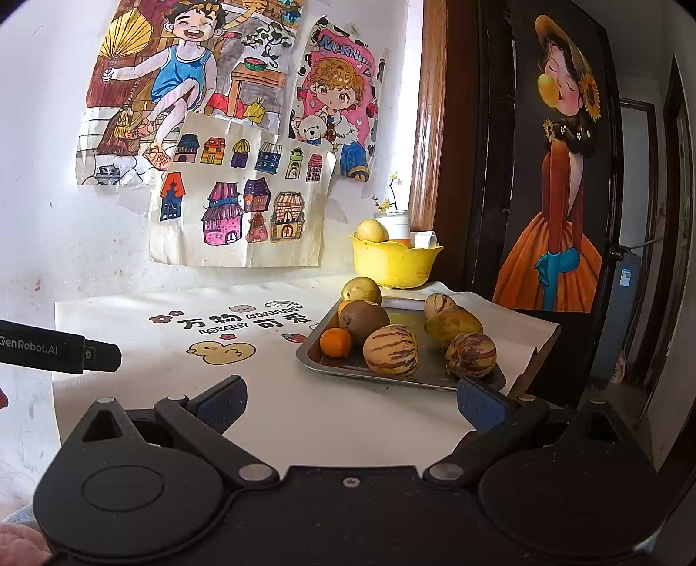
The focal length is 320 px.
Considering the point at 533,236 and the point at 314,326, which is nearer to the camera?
the point at 314,326

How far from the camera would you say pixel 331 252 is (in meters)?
0.75

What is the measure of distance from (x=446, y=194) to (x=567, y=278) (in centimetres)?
66.5

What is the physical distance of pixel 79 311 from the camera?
33.4 cm

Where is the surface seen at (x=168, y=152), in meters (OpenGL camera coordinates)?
(-0.297, 0.240, -0.427)

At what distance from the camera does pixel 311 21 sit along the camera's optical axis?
511 mm

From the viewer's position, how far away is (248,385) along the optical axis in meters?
0.26

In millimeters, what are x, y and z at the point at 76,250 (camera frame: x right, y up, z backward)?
(-421, 77, -360)

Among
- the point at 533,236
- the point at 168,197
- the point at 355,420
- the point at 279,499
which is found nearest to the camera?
the point at 279,499

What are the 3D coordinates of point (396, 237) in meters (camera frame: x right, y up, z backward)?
(0.095, 0.133, -0.675)

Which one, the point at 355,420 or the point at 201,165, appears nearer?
the point at 355,420

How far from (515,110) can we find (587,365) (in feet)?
3.81

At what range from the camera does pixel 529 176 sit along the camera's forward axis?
2.978ft

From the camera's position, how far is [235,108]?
48.2cm

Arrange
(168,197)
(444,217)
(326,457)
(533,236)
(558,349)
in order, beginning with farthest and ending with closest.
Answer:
(558,349), (533,236), (444,217), (168,197), (326,457)

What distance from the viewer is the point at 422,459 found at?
0.631ft

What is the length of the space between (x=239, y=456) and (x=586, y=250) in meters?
1.39

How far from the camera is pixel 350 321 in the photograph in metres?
0.36

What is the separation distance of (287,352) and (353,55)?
2.318 ft

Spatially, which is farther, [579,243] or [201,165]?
[579,243]

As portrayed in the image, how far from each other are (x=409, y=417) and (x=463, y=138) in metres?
0.82

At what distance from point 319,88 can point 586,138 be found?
3.488 feet

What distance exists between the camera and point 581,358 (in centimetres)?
119.4
